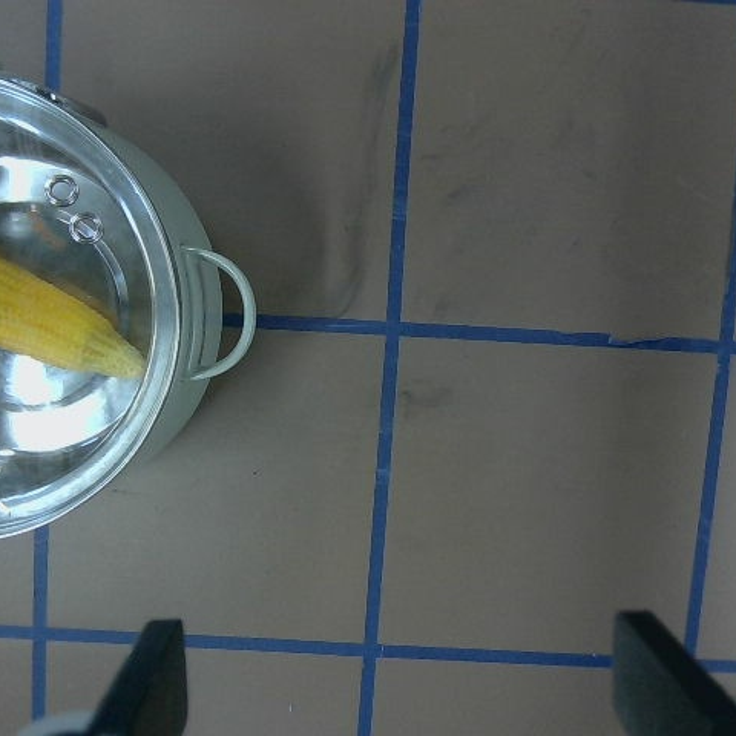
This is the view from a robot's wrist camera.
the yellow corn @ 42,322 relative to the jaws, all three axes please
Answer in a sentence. Move 185mm left, 61mm up and 255mm forward.
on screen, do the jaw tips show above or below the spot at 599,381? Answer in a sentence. The jaw tips appear below the spot at 599,381 in the photo.
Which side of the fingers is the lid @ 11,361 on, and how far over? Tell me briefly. 203mm left to line up with the lid @ 11,361.
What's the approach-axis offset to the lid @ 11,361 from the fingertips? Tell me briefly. The lid @ 11,361: 254mm.
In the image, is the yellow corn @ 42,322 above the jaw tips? Yes.
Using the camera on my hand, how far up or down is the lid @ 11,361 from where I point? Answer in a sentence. It's 39mm up.
